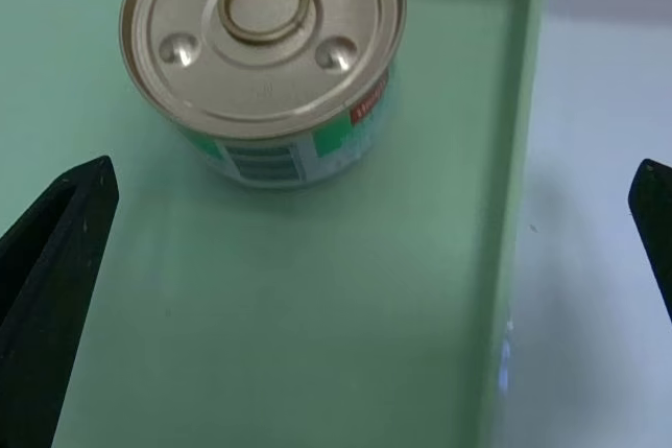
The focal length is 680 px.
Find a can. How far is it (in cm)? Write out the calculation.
Position in the image: (262, 7)
Endpoints: (122, 9), (390, 65)
Size in the image = √((390 − 122)² + (65 − 9)²) = 274 px
Physical size ≈ 6.5 cm
Distance from the camera = focal length × physical size ÷ size in the image = 680 × 6.5 ÷ 274 = 16.1 cm
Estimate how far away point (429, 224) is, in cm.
18.4
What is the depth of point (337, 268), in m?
0.18
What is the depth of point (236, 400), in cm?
17.0
